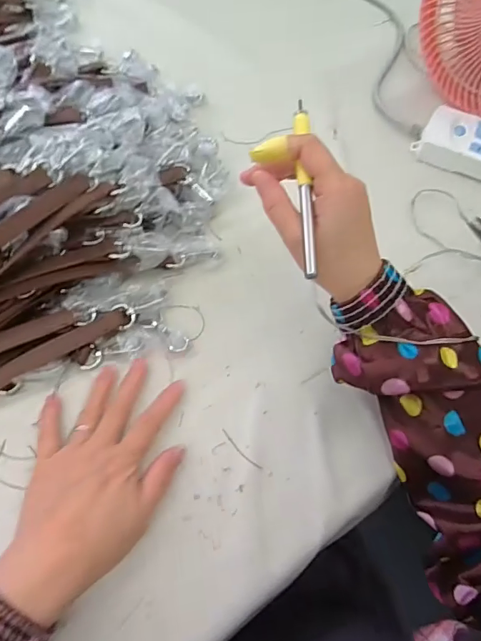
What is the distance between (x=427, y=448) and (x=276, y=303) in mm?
181

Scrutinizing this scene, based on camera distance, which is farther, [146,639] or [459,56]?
[459,56]

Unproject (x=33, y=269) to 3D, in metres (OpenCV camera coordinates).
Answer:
(-0.173, -0.043, 0.387)

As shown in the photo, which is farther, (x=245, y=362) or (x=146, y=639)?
(x=245, y=362)

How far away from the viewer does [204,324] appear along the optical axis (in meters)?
0.415

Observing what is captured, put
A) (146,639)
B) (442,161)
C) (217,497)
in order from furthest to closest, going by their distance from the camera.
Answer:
(442,161)
(217,497)
(146,639)

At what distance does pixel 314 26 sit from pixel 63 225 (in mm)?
594

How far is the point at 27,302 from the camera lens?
1.260 ft

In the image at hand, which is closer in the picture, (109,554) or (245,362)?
(109,554)

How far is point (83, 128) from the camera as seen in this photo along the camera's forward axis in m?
0.392

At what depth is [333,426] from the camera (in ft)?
1.214

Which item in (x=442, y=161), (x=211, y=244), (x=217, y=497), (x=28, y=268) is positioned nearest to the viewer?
(x=217, y=497)

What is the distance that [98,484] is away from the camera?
1.062 feet

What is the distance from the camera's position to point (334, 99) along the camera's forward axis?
1.787ft

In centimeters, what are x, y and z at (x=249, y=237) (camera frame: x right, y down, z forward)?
(1.0, -8.5, 46.0)

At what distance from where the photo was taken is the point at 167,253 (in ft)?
1.389

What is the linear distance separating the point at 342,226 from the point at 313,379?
0.144 metres

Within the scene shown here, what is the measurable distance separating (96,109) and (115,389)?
263 millimetres

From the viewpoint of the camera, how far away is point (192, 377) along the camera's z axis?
0.394 meters

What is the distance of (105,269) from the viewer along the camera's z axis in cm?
40.6

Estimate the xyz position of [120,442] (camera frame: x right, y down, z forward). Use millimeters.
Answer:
(-89, 90, 347)

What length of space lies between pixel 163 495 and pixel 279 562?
0.095 m

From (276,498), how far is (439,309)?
18.3cm
